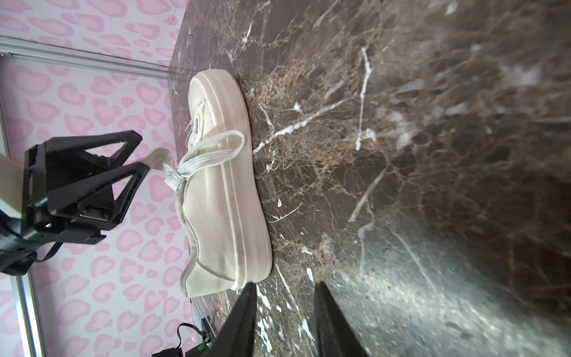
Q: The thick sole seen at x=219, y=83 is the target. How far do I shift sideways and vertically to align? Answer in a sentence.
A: Move 2.9 inches to the left and 3.0 inches up.
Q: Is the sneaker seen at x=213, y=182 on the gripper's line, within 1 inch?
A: no
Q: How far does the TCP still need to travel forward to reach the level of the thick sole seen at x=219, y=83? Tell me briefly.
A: 7.6 inches in the pointing direction.
